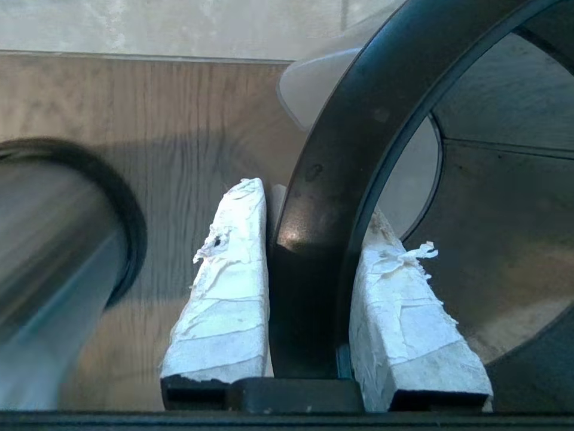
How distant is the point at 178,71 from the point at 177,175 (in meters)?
0.121

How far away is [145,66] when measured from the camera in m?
0.431

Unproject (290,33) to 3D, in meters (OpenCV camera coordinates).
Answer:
(0.004, -0.214, 0.456)

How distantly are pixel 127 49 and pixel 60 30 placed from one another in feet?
0.232

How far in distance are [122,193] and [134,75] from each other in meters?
0.138

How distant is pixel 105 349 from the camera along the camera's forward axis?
50.9 centimetres

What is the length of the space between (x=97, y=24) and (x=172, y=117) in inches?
4.84

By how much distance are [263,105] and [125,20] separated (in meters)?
0.178

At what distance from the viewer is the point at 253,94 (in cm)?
46.8

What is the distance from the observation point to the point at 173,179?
1.551ft

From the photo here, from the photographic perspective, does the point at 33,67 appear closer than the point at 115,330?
Yes

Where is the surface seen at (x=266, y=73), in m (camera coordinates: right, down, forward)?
(-0.025, -0.169, 0.465)

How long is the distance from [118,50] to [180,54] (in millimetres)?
68

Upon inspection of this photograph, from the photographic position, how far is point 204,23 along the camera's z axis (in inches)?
17.01

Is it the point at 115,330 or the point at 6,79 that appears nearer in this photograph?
the point at 6,79

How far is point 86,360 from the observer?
508 millimetres

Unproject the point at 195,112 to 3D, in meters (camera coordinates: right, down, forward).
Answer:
(-0.110, -0.122, 0.459)

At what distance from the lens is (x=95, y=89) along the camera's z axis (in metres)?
0.427

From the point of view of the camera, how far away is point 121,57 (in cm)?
42.3

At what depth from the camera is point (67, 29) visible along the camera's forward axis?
40.6cm
